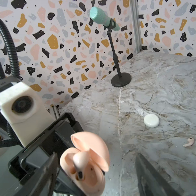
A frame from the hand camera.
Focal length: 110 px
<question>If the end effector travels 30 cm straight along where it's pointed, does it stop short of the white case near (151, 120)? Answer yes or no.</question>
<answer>no</answer>
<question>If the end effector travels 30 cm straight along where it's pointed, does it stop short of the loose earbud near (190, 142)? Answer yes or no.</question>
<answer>no</answer>
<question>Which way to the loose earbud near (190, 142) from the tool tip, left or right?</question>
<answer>right</answer>
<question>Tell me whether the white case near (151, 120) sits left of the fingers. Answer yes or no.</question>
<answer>no</answer>
